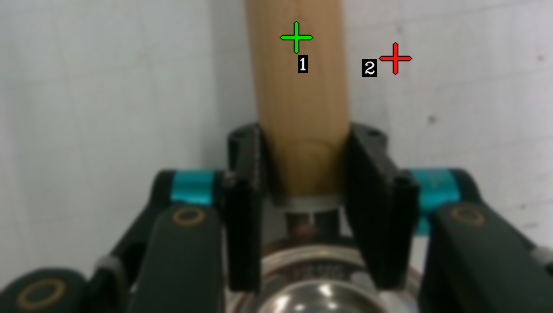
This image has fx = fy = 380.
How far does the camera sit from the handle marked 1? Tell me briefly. Approximately 0.076 m.
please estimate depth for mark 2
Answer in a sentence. Mark 2 sits about 0.106 m away.
